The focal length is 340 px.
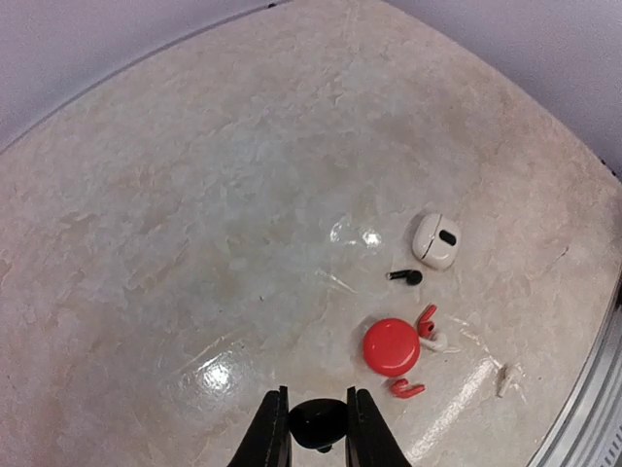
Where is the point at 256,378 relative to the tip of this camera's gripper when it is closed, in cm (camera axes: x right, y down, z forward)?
(-4.7, 6.7, 16.6)

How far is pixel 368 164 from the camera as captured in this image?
1.209 ft

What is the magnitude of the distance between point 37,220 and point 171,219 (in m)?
0.177

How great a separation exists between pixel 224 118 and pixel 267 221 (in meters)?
0.153

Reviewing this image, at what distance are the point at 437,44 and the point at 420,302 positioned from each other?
1.527 ft

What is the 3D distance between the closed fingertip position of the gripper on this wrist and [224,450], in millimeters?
197

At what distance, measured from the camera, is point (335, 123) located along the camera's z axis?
15.51 inches

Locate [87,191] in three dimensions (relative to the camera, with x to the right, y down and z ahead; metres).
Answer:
(-0.251, -0.048, 0.327)

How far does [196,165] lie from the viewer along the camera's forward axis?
351mm

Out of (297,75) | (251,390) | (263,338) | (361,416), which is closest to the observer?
(361,416)

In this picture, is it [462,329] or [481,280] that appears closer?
[462,329]

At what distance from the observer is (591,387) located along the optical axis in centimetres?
26.3

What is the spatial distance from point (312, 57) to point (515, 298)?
0.410m

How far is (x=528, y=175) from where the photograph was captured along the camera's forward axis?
38.9 cm

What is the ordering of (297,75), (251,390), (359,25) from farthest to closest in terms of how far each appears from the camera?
(359,25), (297,75), (251,390)

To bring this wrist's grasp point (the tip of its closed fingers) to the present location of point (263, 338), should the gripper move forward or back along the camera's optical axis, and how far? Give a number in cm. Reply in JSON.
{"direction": "forward", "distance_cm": 18.3}

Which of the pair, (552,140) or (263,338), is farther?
(552,140)

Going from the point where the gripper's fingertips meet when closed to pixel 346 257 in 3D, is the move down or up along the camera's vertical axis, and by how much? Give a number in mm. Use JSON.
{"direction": "up", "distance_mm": 29}

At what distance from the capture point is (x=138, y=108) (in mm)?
387

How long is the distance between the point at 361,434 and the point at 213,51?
52.3cm

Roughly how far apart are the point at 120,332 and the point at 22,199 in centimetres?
23.1

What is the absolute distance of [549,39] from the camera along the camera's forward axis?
43.5cm

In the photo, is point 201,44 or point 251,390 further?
point 201,44

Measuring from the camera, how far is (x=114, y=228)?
1.016 feet

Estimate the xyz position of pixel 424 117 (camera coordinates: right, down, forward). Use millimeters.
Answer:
(146, -152, 415)

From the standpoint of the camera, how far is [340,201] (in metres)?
0.344

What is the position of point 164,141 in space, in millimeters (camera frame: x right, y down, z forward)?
(-171, -107, 364)
